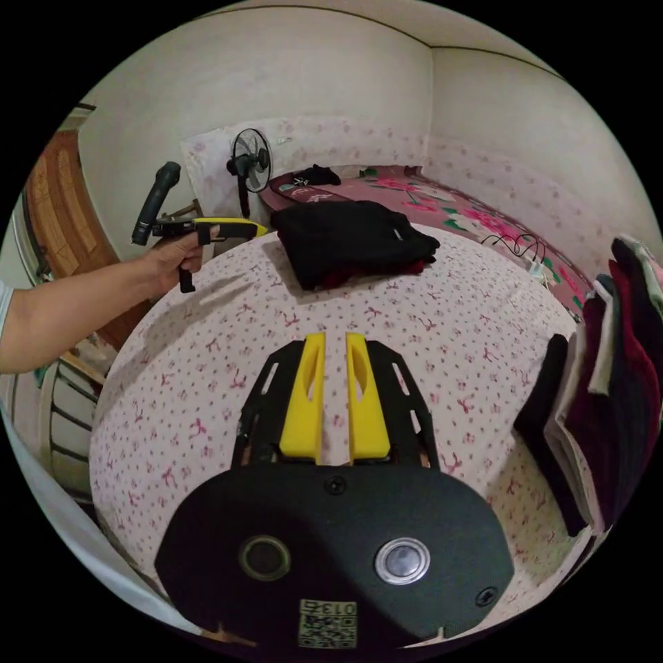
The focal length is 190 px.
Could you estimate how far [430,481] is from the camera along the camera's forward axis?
0.142ft

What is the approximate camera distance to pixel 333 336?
28.3 centimetres

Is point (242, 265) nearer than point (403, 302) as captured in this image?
No

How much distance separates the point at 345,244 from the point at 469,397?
0.314 meters

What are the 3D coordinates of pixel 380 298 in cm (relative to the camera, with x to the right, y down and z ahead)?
(8.5, -6.8, 33.2)

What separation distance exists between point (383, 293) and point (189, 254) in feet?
1.037

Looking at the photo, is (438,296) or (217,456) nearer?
(217,456)

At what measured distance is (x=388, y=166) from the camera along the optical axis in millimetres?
1511

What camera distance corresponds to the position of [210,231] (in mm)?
210

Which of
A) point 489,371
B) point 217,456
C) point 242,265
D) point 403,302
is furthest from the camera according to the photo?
point 242,265

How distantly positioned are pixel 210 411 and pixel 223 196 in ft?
5.416

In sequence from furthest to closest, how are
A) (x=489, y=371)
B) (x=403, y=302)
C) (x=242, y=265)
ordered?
(x=242, y=265) → (x=403, y=302) → (x=489, y=371)

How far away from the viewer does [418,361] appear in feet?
0.839

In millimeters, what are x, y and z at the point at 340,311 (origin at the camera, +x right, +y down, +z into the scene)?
(12, -40, 313)

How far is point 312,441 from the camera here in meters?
0.062

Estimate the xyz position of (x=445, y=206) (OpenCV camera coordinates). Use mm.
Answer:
(750, -861, 985)

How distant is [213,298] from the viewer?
33.8 cm

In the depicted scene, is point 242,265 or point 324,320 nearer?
point 324,320

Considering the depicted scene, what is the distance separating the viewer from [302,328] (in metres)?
0.294

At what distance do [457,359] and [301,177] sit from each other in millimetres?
1667

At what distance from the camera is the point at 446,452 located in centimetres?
18.1

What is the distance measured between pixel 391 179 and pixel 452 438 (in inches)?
82.25

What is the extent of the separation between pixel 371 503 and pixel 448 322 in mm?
325
